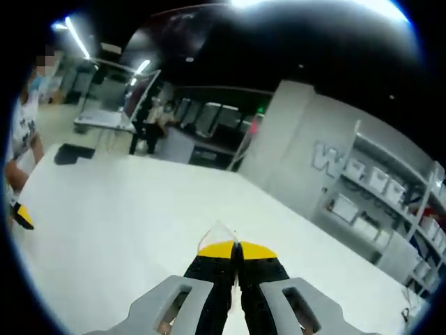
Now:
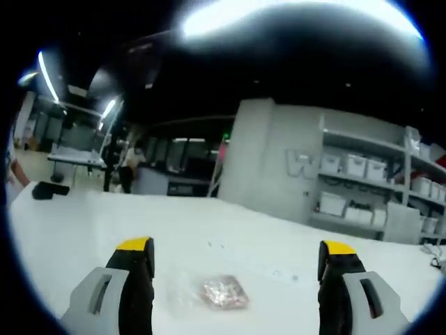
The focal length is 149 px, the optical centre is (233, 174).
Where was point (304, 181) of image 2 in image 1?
[325, 176]
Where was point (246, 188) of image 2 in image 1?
[269, 167]
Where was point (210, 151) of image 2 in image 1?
[242, 121]
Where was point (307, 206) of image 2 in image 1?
[322, 202]
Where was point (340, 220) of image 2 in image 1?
[348, 226]
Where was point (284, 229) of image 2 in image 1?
[295, 223]
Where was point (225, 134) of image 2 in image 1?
[260, 108]
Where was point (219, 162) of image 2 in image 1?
[247, 136]
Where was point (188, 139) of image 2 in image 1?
[221, 106]
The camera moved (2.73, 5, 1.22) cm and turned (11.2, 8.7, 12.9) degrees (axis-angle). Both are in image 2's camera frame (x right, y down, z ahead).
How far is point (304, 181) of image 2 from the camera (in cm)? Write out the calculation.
In image 1: (325, 176)
Lens distortion: too large to triangulate
Estimated depth ≈ 238.0 cm
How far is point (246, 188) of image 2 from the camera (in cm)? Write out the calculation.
In image 1: (269, 167)
Lens distortion: small
With the camera's turn undone = (269, 167) rotated by (-11.2, -8.7, -12.9) degrees = (247, 191)
Shift in y = 191 − 188 = 3 px, too small to triangulate
Estimated depth ≈ 267.1 cm
